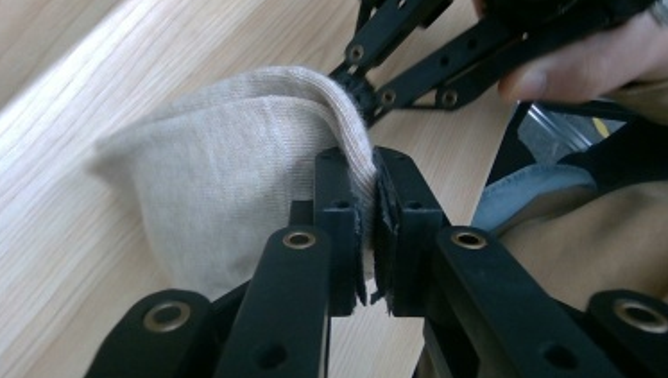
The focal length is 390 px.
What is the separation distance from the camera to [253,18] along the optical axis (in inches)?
7.46

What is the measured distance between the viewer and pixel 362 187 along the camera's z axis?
0.095 meters

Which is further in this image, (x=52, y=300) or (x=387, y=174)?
(x=52, y=300)

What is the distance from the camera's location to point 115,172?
0.473 feet

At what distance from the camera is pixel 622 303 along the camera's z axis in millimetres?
60

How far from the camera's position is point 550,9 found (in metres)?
0.120

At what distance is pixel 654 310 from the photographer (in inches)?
2.34

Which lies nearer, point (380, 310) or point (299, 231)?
point (299, 231)

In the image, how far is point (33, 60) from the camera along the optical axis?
0.481 feet

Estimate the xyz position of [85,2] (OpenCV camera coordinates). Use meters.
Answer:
(-0.104, -0.078, 0.159)

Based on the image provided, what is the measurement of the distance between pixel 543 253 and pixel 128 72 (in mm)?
251

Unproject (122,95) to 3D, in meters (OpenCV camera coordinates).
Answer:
(-0.086, -0.038, 0.157)

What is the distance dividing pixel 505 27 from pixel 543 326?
109 mm

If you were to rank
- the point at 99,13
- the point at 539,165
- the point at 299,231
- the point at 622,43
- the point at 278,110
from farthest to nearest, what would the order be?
the point at 539,165 > the point at 99,13 > the point at 622,43 > the point at 278,110 > the point at 299,231

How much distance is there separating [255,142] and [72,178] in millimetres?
89

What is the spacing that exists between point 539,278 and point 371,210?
190 mm

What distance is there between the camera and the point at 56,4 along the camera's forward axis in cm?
15.4

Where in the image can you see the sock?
[222, 176]
